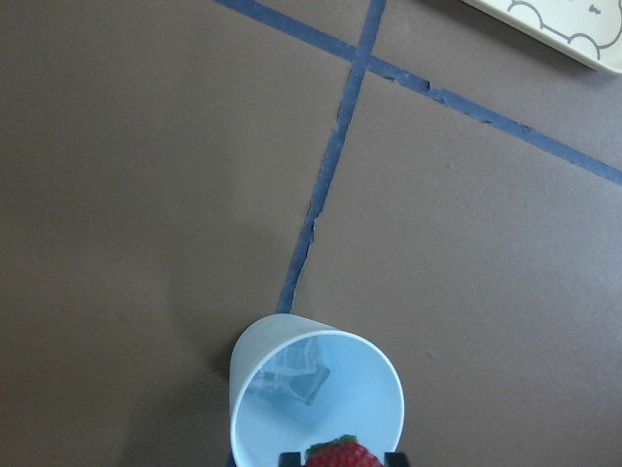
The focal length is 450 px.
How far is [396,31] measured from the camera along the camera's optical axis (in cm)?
28.1

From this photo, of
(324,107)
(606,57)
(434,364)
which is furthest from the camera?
(606,57)

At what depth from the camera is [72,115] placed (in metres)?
0.231

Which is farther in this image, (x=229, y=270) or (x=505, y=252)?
(x=505, y=252)

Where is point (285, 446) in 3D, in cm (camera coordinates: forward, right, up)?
(23.2, -1.3, -10.8)

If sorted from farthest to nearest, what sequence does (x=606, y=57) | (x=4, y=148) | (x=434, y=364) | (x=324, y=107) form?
(x=606, y=57) > (x=434, y=364) > (x=324, y=107) > (x=4, y=148)

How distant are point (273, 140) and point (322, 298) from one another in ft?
0.323

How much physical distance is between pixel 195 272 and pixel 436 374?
172mm

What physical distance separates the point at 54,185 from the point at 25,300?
0.198 feet

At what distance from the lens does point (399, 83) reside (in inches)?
11.15

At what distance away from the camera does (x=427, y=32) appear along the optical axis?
287 mm

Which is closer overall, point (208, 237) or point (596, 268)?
point (208, 237)

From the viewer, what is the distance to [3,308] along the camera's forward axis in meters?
0.227

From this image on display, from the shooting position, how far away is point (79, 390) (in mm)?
239

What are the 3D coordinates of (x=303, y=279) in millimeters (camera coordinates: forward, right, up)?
(272, -5, -26)

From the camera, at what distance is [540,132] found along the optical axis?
0.317 m

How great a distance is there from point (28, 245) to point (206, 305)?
0.310 ft

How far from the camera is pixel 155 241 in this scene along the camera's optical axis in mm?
246

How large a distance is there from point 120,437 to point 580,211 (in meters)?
0.338

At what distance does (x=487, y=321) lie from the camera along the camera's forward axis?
1.022ft

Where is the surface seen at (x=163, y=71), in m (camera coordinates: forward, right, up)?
(0.243, -0.079, 0.088)

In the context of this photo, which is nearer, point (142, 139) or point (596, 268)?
point (142, 139)

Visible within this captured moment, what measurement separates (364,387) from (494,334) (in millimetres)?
134
